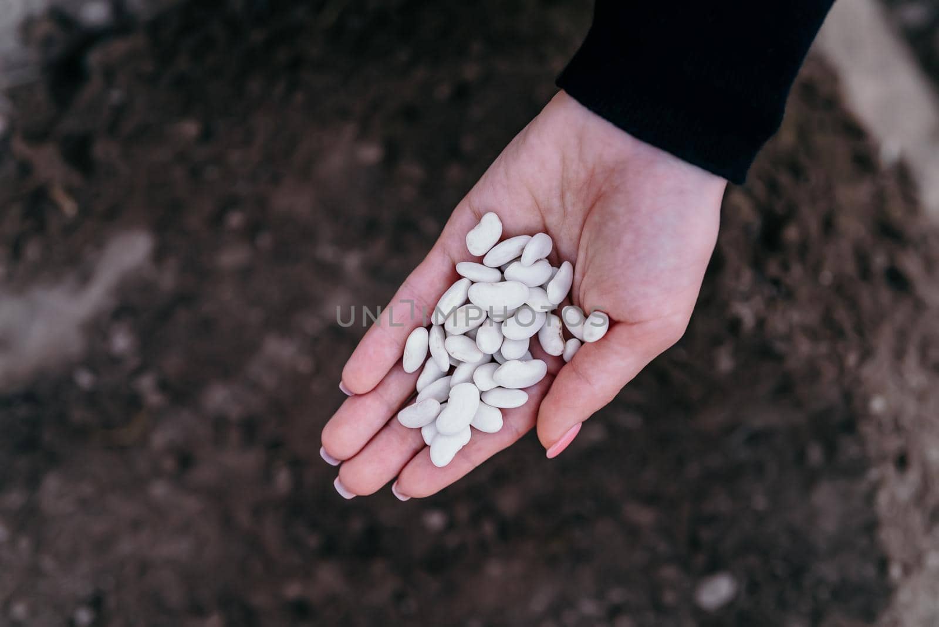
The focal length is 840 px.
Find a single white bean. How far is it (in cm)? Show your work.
Position in the image: (497, 295)
Edge pixels: (467, 297), (527, 294)
Size in the image = sqrt((527 - 467)^2 + (297 - 294)^2) = 60 px
Actual size: about 2.1 cm
Distance = focal length * actual size / size in the image = 840 * 2.1 / 60 = 29.4 cm
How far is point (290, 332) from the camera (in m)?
0.379
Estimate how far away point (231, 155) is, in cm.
38.9
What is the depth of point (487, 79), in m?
0.385
